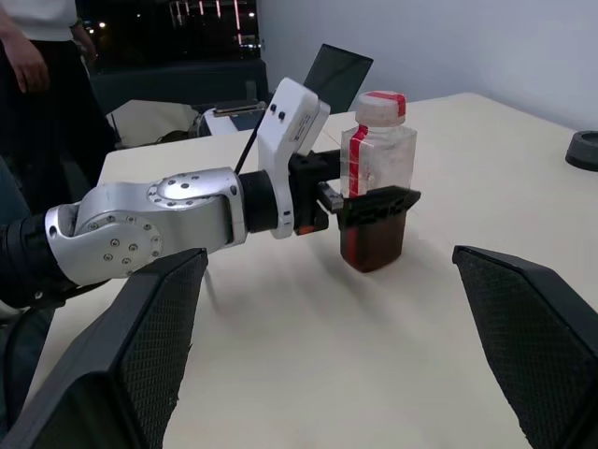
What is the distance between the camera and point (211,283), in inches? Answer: Maybe 14.1 in.
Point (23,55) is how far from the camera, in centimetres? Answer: 92.7 cm.
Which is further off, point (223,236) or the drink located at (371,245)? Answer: The drink located at (371,245) lies farther out.
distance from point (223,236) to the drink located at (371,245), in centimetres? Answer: I get 13.9 cm.
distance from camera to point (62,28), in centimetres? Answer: Roughly 103.8 cm from the viewpoint.
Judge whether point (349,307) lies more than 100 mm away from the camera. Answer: yes
